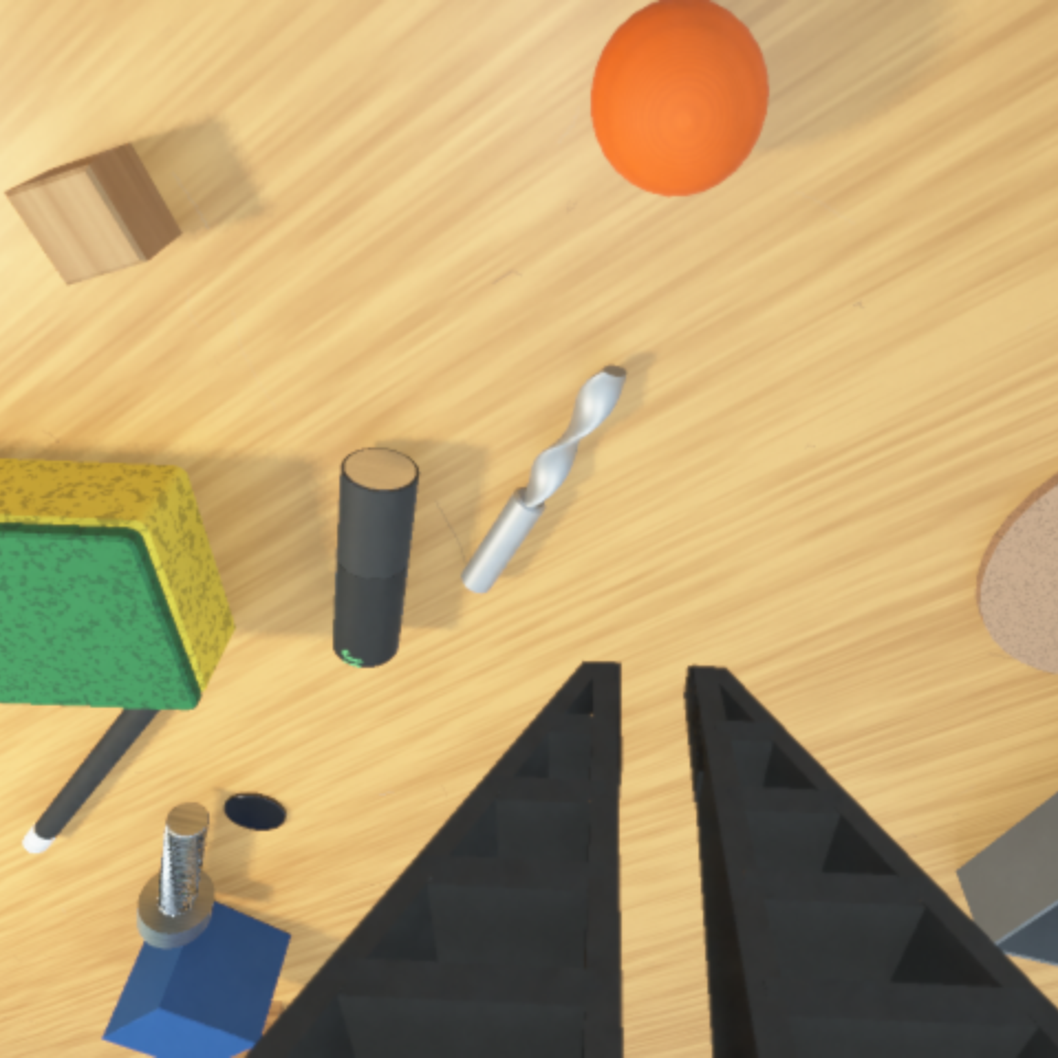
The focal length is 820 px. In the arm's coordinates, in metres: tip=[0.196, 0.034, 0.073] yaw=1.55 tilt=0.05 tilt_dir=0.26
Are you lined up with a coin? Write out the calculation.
Coin: at (254, 812)
Going straight down, the gripper lands at: (630, 343)
Gap right in the picture ≈ -0.145 m
Gap up in the picture ≈ -0.213 m
Picture right, in the arm's axes = (cos(yaw), sin(yaw)) = (cos(1.55), sin(1.55)) = (0.021, 1.000)
Picture up, in the arm's axes = (-sin(yaw), cos(yaw)) = (-1.000, 0.021)
Move = gap right · picture right + gap up · picture up = -0.145 · (0.021, 1.000) + (-0.213) · (-1.000, 0.021) = (0.210, -0.149) m
Goal = tip + move = (0.196, 0.034) + (0.210, -0.149) = (0.406, -0.115) m
Distance to move = √(0.210² + (-0.149)²) = 0.257 m
Lined up (within 0.02 m)? 0.257 ≥ 0.02, so no
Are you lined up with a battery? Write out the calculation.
Battery: at (373, 554)
Going straight down, the gripper lands at: (630, 343)
Gap right in the picture ≈ -0.070 m
Gap up in the picture ≈ -0.055 m
Picture right, in the arm's axes = (cos(yaw), sin(yaw)) = (cos(1.55), sin(1.55)) = (0.021, 1.000)
Picture up, in the arm's axes = (-sin(yaw), cos(yaw)) = (-1.000, 0.021)
Move = gap right · picture right + gap up · picture up = -0.070 · (0.021, 1.000) + (-0.055) · (-1.000, 0.021) = (0.054, -0.071) m
Goal = tip + move = (0.196, 0.034) + (0.054, -0.071) = (0.250, -0.037) m
Distance to move = √(0.054² + (-0.071)²) = 0.089 m
Lined up (within 0.02 m)? 0.089 ≥ 0.02, so no
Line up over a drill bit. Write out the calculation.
Drill bit: at (541, 481)
Going straight down, the gripper lands at: (630, 343)
Gap right in the picture ≈ -0.023 m
Gap up in the picture ≈ -0.038 m
Picture right, in the arm's axes = (cos(yaw), sin(yaw)) = (cos(1.55), sin(1.55)) = (0.021, 1.000)
Picture up, in the arm's axes = (-sin(yaw), cos(yaw)) = (-1.000, 0.021)
Move = gap right · picture right + gap up · picture up = -0.023 · (0.021, 1.000) + (-0.038) · (-1.000, 0.021) = (0.038, -0.024) m
Goal = tip + move = (0.196, 0.034) + (0.038, -0.024) = (0.234, 0.010) m
Distance to move = √(0.038² + (-0.024)²) = 0.045 m
Lined up to begin with (within 0.02 m)? 0.045 ≥ 0.02, so no
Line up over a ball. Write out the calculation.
Ball: at (679, 95)
Going straight down, the gripper lands at: (630, 343)
Gap right in the picture ≈ 0.004 m
Gap up in the picture ≈ 0.063 m
Picture right, in the arm's axes = (cos(yaw), sin(yaw)) = (cos(1.55), sin(1.55)) = (0.021, 1.000)
Picture up, in the arm's axes = (-sin(yaw), cos(yaw)) = (-1.000, 0.021)
Move = gap right · picture right + gap up · picture up = 0.004 · (0.021, 1.000) + 0.063 · (-1.000, 0.021) = (-0.063, 0.005) m
Goal = tip + move = (0.196, 0.034) + (-0.063, 0.005) = (0.133, 0.039) m
Distance to move = √((-0.063)² + 0.005²) = 0.063 m
Lined up to begin with (within 0.02 m)? 0.063 ≥ 0.02, so no
